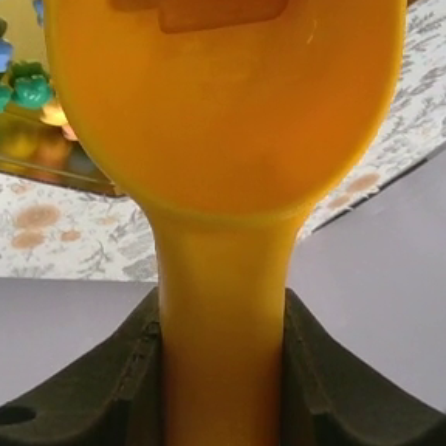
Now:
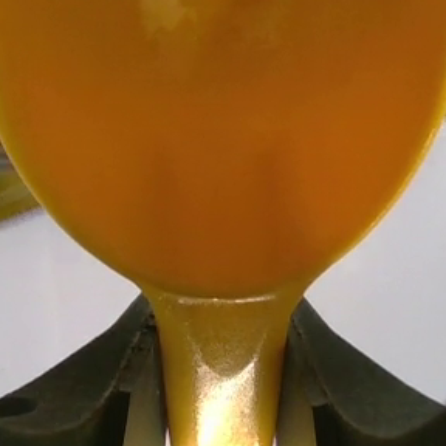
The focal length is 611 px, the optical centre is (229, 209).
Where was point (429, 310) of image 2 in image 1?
[413, 331]
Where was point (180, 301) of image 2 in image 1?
moved
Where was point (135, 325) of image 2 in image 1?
on the gripper
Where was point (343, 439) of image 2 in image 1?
on the gripper
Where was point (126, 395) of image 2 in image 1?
on the gripper
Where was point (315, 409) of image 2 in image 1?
on the gripper
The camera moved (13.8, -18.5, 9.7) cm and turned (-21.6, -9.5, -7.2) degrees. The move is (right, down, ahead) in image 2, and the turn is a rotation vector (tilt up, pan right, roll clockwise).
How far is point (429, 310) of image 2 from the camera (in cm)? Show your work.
Match in image 1: (413, 331)
Lens distortion: small
Without the rotation = (413, 331) rotated by (21.6, 9.5, 7.2) degrees = (525, 129)
Disparity in y = 129 - 310 = -181 px
Pixels from centre = 129 - 209 = -80 px
Depth = (focal length * move down - pixels from centre * move ahead) / disparity = (611 * (-18.5) - (-80) * 9.7) / (-181) = (-11303.5 - (-776)) / (-181) = -10527.5 / (-181) = 58.2 cm
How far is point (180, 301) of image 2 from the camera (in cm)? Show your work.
Match in image 1: it moved, so can't triangulate
Depth: about 9.6 cm
